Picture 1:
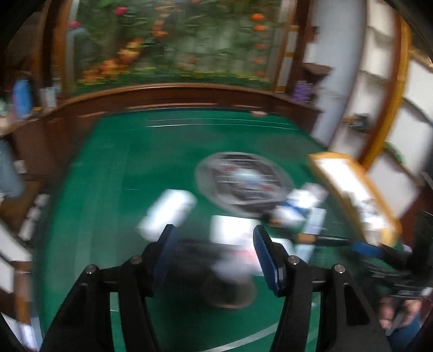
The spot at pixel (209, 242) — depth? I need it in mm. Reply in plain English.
Maybe 228 mm.
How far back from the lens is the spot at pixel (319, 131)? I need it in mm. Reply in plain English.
It's about 1502 mm away.
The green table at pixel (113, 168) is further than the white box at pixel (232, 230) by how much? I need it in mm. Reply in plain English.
86 mm behind.
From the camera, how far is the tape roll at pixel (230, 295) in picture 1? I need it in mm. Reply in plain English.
It's about 174 mm away.
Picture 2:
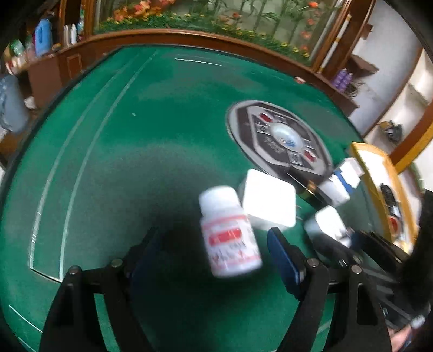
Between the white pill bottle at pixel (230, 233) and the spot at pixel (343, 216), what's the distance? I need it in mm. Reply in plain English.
My estimate is 199 mm.
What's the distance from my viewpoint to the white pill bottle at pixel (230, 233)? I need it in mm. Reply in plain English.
Roughly 92 mm.
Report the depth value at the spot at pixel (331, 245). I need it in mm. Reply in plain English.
Around 110 mm.
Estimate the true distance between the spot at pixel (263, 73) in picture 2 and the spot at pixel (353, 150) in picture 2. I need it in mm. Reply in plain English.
The distance is about 330 mm.
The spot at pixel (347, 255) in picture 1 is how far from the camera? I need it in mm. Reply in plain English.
That's 224 mm.
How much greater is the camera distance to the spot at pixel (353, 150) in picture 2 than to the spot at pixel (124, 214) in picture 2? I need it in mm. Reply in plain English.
The spot at pixel (353, 150) in picture 2 sits 129 mm further back.
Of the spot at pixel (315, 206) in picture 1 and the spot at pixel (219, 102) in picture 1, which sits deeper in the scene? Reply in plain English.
I'd go with the spot at pixel (219, 102) in picture 1.
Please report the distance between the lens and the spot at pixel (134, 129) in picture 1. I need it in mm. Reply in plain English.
That's 438 mm.
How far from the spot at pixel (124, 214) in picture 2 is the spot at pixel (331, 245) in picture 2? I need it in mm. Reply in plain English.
Roughly 179 mm.
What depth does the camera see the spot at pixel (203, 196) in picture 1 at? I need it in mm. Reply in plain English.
It's 290 mm away.
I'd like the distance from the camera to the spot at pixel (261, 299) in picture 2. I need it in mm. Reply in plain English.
112 mm.
